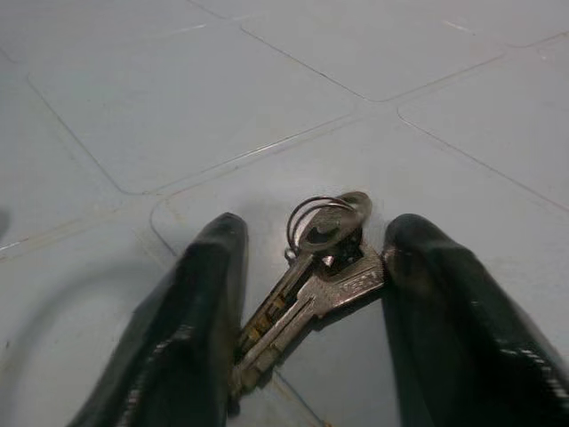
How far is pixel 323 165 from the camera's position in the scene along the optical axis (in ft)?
0.42

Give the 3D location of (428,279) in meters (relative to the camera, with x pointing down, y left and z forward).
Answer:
(0.015, -0.031, 0.078)

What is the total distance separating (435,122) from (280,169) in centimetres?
7.1

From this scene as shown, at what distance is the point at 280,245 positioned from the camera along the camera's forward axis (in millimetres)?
106

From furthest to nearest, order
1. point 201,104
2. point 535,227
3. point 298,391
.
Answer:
point 201,104, point 535,227, point 298,391

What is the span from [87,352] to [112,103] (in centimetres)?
10.3

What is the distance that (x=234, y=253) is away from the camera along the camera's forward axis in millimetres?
91

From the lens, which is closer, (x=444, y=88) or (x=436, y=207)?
(x=436, y=207)

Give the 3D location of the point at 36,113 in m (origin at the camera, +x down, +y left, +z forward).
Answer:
(-0.038, 0.098, 0.143)

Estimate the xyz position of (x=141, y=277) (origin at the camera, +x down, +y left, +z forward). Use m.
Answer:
(0.018, 0.039, 0.098)

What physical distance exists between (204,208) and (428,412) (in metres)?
0.08

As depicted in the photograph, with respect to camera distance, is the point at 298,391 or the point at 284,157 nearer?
the point at 298,391

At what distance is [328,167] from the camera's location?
0.422ft

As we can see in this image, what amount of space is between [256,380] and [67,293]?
0.06 meters

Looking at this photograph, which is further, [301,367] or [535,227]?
[535,227]

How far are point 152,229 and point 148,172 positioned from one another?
0.03m

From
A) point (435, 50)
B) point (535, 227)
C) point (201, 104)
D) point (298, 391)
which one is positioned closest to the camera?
point (298, 391)

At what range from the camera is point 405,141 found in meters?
0.14

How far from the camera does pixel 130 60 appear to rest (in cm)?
17.2

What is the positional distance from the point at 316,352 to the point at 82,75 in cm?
15.5

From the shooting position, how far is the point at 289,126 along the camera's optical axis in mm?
143

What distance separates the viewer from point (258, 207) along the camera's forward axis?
11.5cm

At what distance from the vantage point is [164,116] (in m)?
0.14
